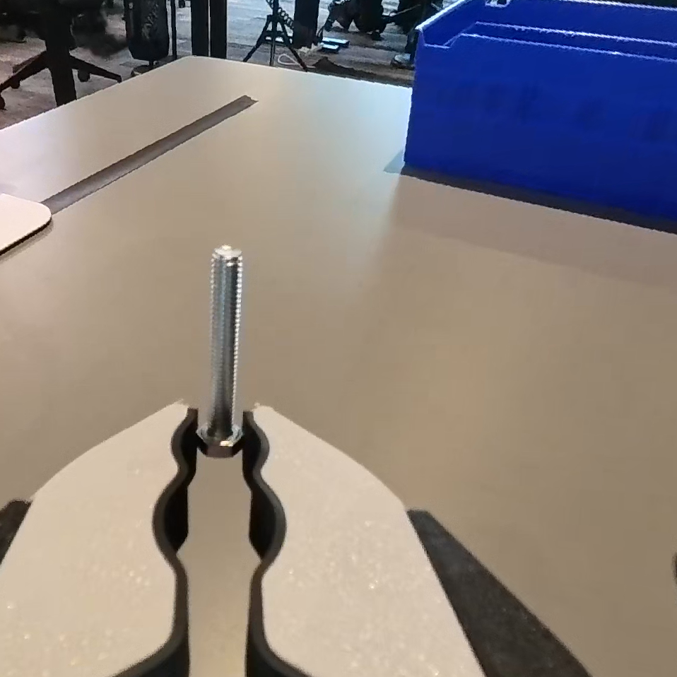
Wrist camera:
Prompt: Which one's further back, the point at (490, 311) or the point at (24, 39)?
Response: The point at (24, 39)

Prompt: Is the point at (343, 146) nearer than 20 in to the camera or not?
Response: No

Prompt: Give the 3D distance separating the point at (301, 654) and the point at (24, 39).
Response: 195.5 in

